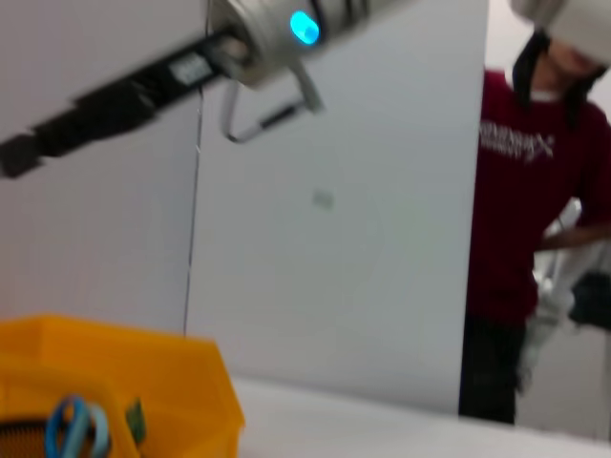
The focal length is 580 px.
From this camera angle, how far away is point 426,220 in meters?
0.782

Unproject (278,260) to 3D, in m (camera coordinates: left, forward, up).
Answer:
(0.030, 0.840, -0.043)

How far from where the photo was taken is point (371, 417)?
722 mm

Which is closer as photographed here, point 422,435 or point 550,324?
point 422,435

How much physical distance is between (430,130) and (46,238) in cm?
49.0

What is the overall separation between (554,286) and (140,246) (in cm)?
139.5

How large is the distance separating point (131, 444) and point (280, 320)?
48.4 cm

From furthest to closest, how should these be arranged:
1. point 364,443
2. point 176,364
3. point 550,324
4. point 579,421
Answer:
point 579,421, point 550,324, point 364,443, point 176,364

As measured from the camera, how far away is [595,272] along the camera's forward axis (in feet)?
5.985

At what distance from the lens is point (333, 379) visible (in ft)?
2.686

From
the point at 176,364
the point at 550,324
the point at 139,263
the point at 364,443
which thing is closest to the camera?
the point at 176,364

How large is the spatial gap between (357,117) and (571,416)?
6.885ft

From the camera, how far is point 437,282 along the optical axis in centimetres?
77.9

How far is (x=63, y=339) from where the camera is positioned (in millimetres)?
539

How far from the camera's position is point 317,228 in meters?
0.824

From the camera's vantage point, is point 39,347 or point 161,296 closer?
point 39,347

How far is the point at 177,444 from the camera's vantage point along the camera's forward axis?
0.494 m

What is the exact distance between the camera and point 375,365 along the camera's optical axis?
0.802 meters

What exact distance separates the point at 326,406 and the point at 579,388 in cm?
202.1

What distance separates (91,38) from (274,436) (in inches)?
18.75

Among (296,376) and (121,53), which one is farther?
(296,376)

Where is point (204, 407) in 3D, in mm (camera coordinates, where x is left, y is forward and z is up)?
(79, 491, -149)

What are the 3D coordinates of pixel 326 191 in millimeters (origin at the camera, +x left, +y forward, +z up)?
(-38, 819, 57)
